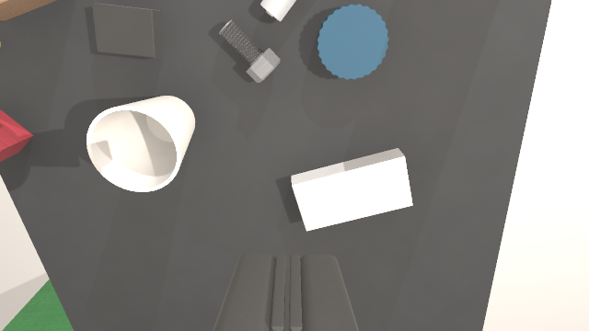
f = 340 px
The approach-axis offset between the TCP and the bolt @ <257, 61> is 0.221 metres.
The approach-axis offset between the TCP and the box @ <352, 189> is 0.227 metres.
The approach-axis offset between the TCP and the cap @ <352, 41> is 0.225 metres.
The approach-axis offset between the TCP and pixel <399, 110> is 0.248 metres.
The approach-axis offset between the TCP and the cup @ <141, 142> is 0.221 metres.
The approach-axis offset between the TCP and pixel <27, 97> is 0.245 metres.
